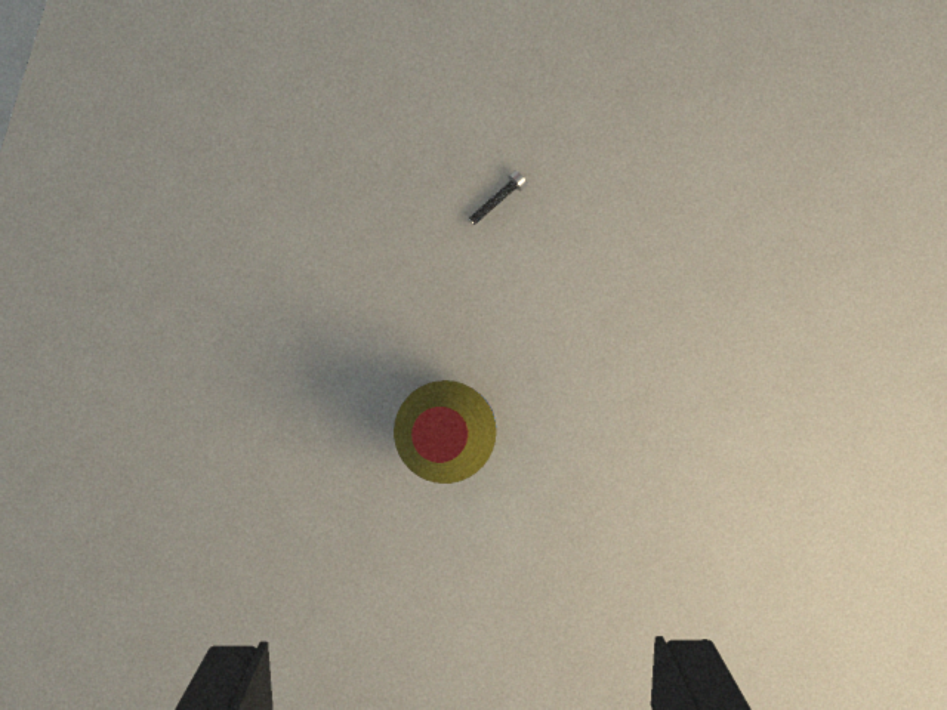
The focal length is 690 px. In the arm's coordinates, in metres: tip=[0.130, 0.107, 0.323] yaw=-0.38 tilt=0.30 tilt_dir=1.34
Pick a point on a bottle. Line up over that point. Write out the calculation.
Bottle: pixel (444, 431)
Where the gripper would land: (485, 475)
Gap right in the picture: about -0.020 m
Gap up in the picture: about 0.037 m
Picture right, in the arm's axes = (cos(yaw), sin(yaw)) = (cos(-0.38), sin(-0.38)) = (0.929, -0.371)
Picture up, in the arm's axes = (-sin(yaw), cos(yaw)) = (0.371, 0.929)
Move = gap right * picture right + gap up * picture up = -0.020 * (0.929, -0.371) + 0.037 * (0.371, 0.929) = (-0.005, 0.042) m
New position = tip + move = (0.130, 0.107) + (-0.005, 0.042) = (0.125, 0.149) m
Distance to move = sqrt((-0.005)^2 + 0.042^2) = 0.042 m
Lined up before the move (within 0.02 m)? 0.042 >= 0.02, so no
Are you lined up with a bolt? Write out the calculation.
Bolt: pixel (500, 195)
Where the gripper would land: (485, 475)
Gap right in the picture: about 0.014 m
Gap up in the picture: about 0.203 m
Picture right, in the arm's axes = (cos(yaw), sin(yaw)) = (cos(-0.38), sin(-0.38)) = (0.929, -0.371)
Picture up, in the arm's axes = (-sin(yaw), cos(yaw)) = (0.371, 0.929)
Move = gap right * picture right + gap up * picture up = 0.014 * (0.929, -0.371) + 0.203 * (0.371, 0.929) = (0.088, 0.183) m
New position = tip + move = (0.130, 0.107) + (0.088, 0.183) = (0.218, 0.290) m
Distance to move = sqrt(0.088^2 + 0.183^2) = 0.203 m
Lined up (within 0.02 m)? 0.203 >= 0.02, so no
